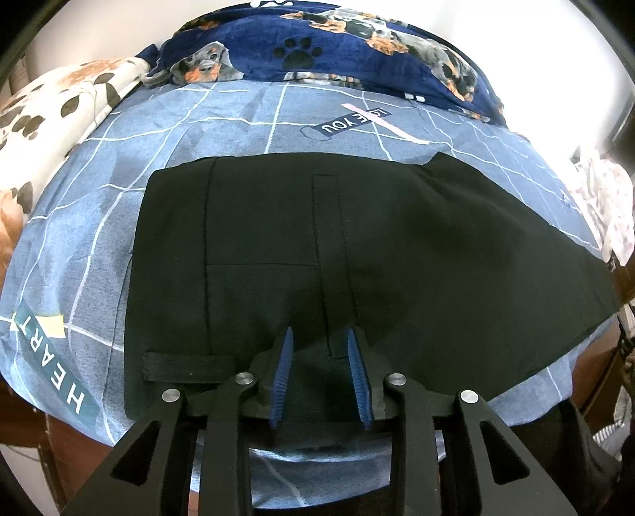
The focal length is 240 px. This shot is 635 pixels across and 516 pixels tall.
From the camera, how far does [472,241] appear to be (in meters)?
0.16

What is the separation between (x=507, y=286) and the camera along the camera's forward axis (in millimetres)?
153

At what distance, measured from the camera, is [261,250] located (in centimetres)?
13.0

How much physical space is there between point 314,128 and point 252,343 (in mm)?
241

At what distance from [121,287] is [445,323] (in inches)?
7.95

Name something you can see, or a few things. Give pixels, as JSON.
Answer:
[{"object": "navy dog-print blanket", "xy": [337, 44]}, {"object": "cream paw-print pillow", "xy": [44, 115]}, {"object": "blue checked bedsheet", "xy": [79, 254]}]

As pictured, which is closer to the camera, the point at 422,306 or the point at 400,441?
the point at 400,441

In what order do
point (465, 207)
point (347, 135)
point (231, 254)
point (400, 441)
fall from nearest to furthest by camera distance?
point (400, 441) < point (231, 254) < point (465, 207) < point (347, 135)

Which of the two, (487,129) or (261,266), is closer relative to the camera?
(261,266)

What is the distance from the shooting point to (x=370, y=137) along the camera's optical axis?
0.25 metres

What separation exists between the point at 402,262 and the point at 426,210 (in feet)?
0.17

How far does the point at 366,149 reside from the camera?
0.24 meters

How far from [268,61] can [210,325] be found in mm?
402

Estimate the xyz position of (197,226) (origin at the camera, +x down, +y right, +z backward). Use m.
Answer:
(-0.024, -0.070, -0.127)

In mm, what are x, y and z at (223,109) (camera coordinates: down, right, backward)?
(-201, -120, -245)

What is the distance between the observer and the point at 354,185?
15.9cm

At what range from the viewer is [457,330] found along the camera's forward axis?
0.13 meters

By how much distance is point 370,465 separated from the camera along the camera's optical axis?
9.9 cm
